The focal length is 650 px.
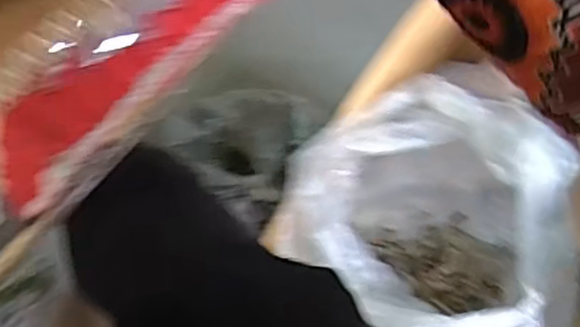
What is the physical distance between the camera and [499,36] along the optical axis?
21.6cm

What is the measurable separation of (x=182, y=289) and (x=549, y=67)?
0.427 metres

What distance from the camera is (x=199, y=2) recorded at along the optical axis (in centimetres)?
52.7

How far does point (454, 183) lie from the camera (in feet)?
2.685

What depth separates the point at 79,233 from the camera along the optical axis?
58.5 centimetres

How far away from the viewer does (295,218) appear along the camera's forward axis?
23.97 inches

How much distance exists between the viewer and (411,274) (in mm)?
789

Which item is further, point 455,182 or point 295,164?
point 455,182

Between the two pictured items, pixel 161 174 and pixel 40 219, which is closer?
pixel 40 219

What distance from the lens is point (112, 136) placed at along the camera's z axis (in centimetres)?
47.6

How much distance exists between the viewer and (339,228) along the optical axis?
0.603 m

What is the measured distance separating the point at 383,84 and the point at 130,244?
353 millimetres

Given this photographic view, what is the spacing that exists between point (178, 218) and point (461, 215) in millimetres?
412

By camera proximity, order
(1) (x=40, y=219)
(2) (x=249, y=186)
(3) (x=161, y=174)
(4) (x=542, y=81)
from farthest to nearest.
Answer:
(2) (x=249, y=186)
(3) (x=161, y=174)
(1) (x=40, y=219)
(4) (x=542, y=81)

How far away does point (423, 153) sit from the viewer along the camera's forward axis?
817mm

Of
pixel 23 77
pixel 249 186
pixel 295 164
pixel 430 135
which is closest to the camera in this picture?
pixel 23 77

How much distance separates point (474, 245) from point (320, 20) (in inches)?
29.14

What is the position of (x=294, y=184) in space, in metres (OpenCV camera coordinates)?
(0.005, 0.019, 0.626)

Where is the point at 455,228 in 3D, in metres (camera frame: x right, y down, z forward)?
(0.215, 0.085, 0.841)

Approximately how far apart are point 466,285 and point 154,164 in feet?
1.314

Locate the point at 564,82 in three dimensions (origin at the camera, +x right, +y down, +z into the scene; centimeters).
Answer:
(9.1, -2.7, 20.9)

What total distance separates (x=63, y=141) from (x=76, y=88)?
4.1 cm

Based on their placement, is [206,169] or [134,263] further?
[206,169]
